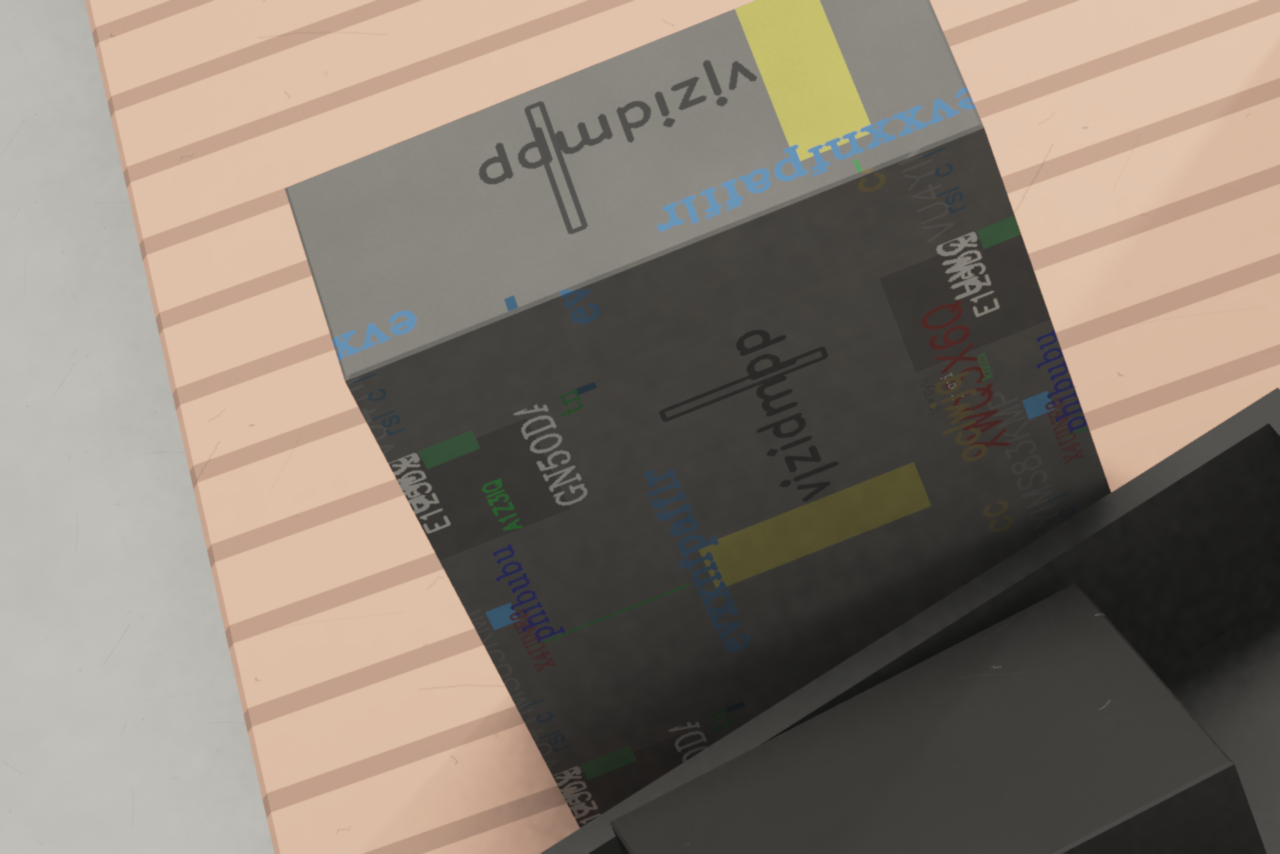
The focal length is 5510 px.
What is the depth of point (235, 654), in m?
1.563
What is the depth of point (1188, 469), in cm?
142.0
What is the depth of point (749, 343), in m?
1.349
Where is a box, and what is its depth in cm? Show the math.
Location: (702, 369)
Opposite edges: (415, 514), (1032, 268)
Size in pixels = sqrt((1032 - 415)**2 + (514 - 268)**2) = 664 px
Real size ~ 16.4 cm
Distance = focal length * real size / size in pixels = 5510 * 16.4 / 664 = 136.1 cm
